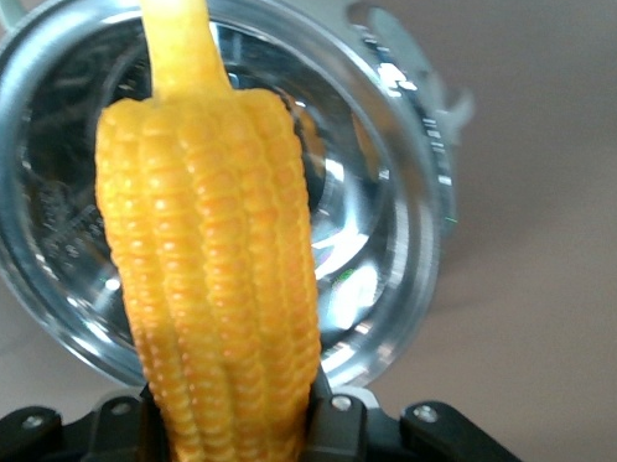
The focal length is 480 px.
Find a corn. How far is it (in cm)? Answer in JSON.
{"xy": [201, 187], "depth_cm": 9.8}
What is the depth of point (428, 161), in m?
0.193
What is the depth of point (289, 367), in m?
0.114
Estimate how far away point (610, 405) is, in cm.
36.8
